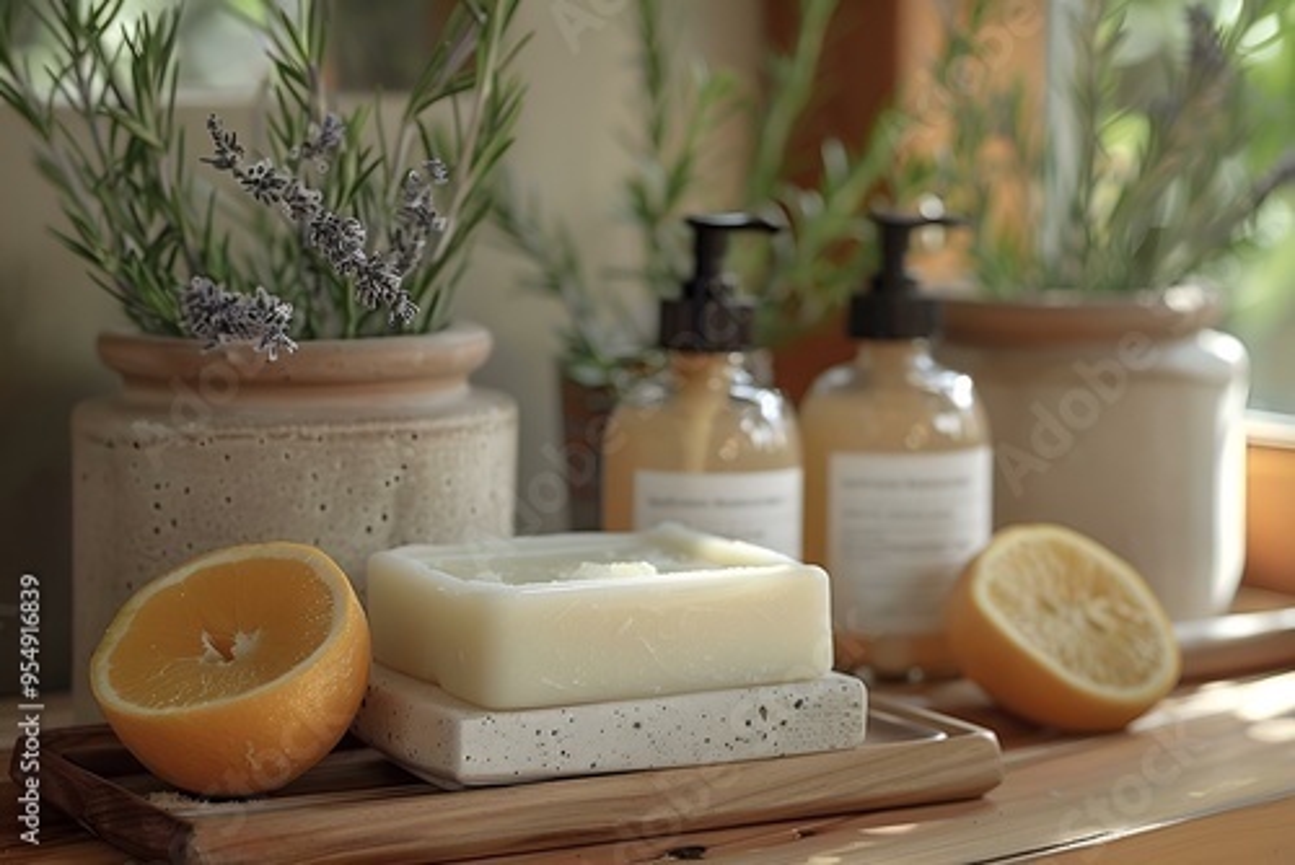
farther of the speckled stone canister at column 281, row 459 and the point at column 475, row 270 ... The point at column 475, row 270
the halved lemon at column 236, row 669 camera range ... 88.1 centimetres
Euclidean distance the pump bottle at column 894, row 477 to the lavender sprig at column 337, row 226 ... 26.5 centimetres
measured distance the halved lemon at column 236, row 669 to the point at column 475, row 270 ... 30.0 centimetres
